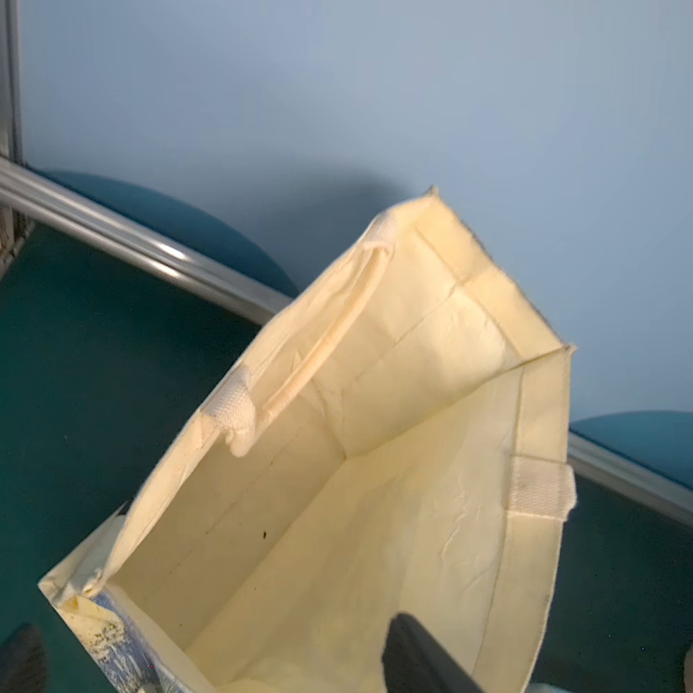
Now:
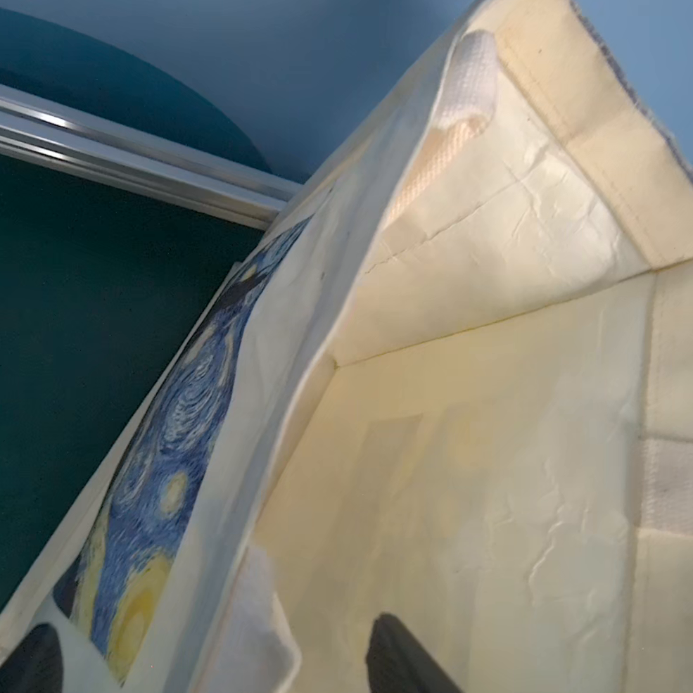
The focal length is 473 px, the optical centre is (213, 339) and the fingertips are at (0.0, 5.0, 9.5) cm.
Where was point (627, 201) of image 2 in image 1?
[504, 319]
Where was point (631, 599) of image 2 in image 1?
[501, 557]
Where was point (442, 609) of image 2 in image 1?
[385, 583]
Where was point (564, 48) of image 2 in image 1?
[455, 234]
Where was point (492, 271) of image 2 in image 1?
[437, 365]
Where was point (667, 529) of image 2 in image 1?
[524, 511]
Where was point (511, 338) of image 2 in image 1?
[453, 415]
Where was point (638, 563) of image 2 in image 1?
[507, 535]
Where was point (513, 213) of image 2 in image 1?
[443, 325]
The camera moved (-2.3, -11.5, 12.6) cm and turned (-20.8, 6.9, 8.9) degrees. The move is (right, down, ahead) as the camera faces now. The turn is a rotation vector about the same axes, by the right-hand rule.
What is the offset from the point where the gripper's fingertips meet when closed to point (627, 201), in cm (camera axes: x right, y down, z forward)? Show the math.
Match in image 1: (504, 319)
Lens distortion: small
With the camera's turn undone = (504, 319) rotated by (20.8, -6.9, -8.9) degrees = (435, 100)
Disparity in x = 435 − 627 = -192 px
Pixels from centre = 435 − 213 = 222 px
Depth = (focal length × move right − pixels from centre × move ahead) / disparity = (473 × (-2.3) − 222 × 12.6) / (-192) = (-1087.9 − 2797.2) / (-192) = -3885.1 / (-192) = 20.2 cm
Right of the camera ≈ 17.8 cm
Down from the camera ≈ -5.6 cm
Offset = (right, down, depth) − fingertips = (17.8, -5.6, 20.2) − (0.0, 5.0, 9.5) = (17.8, -10.6, 10.7) cm
Between the fingers? no
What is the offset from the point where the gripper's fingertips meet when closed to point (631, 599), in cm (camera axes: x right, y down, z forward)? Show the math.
Match in image 1: (501, 557)
Lens distortion: small
With the camera's turn undone = (501, 557) rotated by (20.8, -6.9, -8.9) degrees = (424, 329)
Disparity in y = 329 − 599 = -270 px
Pixels from centre = 329 − 339 = -10 px
Depth = (focal length × move down − pixels from centre × move ahead) / disparity = (473 × (-11.5) − (-10) × 12.6) / (-270) = (-5439.5 − (-126)) / (-270) = -5313.5 / (-270) = 19.7 cm
Right of the camera ≈ 17.5 cm
Down from the camera ≈ 10.2 cm
Offset = (right, down, depth) − fingertips = (17.5, 10.2, 19.7) − (0.0, 5.0, 9.5) = (17.5, 5.2, 10.2) cm
Between the fingers? no
